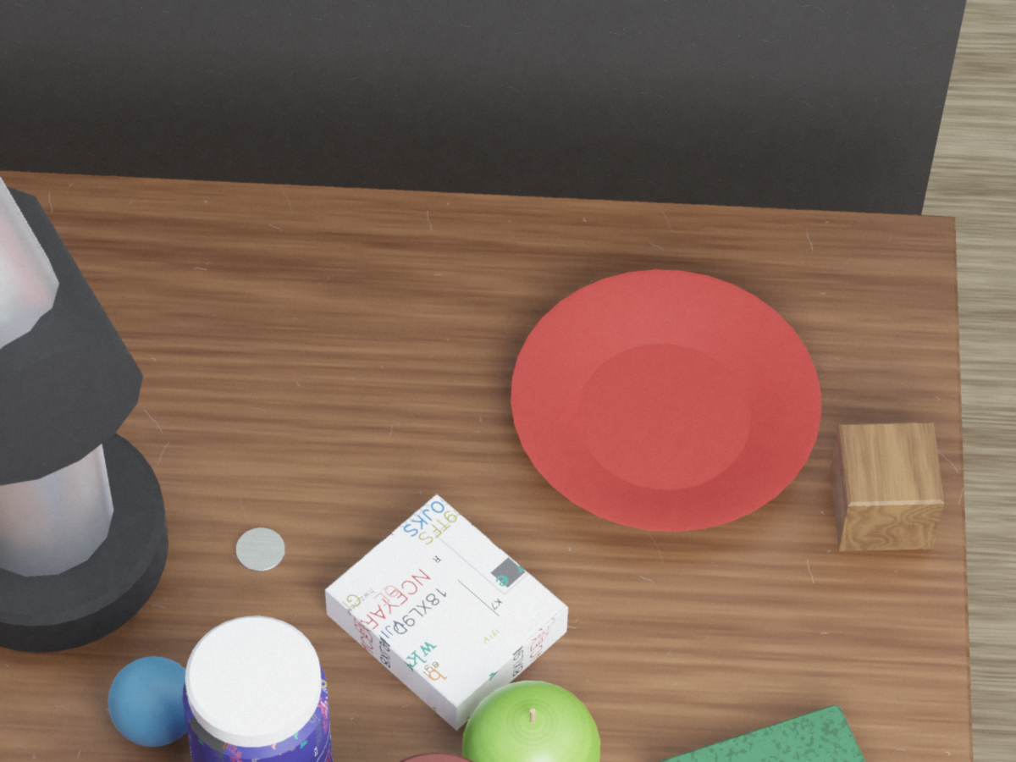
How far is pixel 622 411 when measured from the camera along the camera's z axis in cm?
162.0

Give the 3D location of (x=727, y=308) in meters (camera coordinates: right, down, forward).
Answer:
(0.114, -0.037, 1.640)

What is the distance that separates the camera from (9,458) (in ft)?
4.59

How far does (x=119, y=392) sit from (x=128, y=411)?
0.02m

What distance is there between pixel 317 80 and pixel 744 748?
560 mm

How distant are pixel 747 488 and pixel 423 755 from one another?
27.2cm

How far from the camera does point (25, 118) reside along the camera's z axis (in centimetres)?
191.0

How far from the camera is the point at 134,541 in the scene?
1538 millimetres

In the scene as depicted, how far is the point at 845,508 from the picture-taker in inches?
61.11

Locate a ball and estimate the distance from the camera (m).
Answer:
[149,701], 1.485 m

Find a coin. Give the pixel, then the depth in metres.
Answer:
(260,549), 1.575 metres

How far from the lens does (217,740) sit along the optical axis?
1399 millimetres

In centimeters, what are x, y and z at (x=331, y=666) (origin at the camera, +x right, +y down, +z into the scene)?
(-8.6, 13.9, 154.2)

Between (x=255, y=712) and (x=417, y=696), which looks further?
(x=417, y=696)

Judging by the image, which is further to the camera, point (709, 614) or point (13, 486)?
point (709, 614)

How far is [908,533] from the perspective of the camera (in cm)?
156.8

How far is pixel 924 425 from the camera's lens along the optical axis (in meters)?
1.57

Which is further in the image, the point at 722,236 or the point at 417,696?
the point at 722,236

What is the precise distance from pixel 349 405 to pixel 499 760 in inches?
9.65
